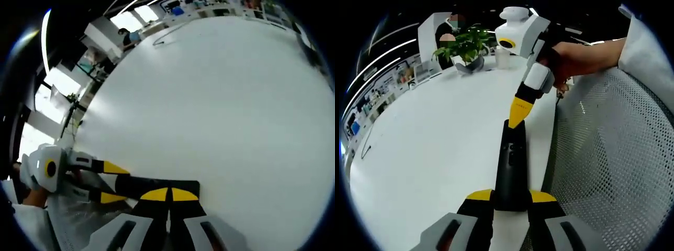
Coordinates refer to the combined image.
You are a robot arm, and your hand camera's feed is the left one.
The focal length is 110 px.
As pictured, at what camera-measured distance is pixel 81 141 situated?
41.0cm

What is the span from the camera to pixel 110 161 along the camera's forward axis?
228mm

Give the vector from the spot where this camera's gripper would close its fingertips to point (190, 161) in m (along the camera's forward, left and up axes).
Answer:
(0.016, -0.018, 0.020)

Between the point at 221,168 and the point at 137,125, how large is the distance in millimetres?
179

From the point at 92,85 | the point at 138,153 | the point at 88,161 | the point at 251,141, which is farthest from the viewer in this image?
the point at 92,85

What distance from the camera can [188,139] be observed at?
15.7 cm

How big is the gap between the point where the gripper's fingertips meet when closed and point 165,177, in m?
0.028

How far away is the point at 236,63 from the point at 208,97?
120mm

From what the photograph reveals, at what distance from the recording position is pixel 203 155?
0.451 feet

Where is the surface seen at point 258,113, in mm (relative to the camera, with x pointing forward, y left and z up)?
(117, -127, 29)

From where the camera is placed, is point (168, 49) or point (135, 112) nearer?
point (135, 112)

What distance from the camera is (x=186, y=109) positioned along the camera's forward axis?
0.593 feet

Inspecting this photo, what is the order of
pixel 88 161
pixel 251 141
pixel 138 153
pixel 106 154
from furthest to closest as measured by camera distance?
pixel 106 154 > pixel 138 153 > pixel 88 161 > pixel 251 141

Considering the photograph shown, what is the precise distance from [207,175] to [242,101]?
0.120 m

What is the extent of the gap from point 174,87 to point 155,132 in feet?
0.352

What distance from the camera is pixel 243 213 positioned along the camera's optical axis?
0.081 meters

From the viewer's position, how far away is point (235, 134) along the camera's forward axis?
4.96 inches

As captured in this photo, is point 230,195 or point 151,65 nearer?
point 230,195

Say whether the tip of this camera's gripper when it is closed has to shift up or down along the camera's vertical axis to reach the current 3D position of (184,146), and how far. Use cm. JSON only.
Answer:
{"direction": "up", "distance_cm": 3.8}

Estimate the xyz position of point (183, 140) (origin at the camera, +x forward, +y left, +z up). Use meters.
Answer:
(0.161, -0.022, -0.009)

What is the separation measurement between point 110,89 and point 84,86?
101.83 inches

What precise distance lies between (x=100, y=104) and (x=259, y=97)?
570mm

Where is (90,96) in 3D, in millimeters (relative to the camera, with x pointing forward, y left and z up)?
(1685, 1518, 747)

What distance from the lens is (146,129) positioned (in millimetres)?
208

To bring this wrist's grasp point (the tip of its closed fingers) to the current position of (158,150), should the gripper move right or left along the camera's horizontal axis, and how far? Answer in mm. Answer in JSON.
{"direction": "left", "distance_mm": 27}

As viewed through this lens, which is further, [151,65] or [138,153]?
[151,65]

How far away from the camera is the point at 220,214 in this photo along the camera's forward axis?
95 mm
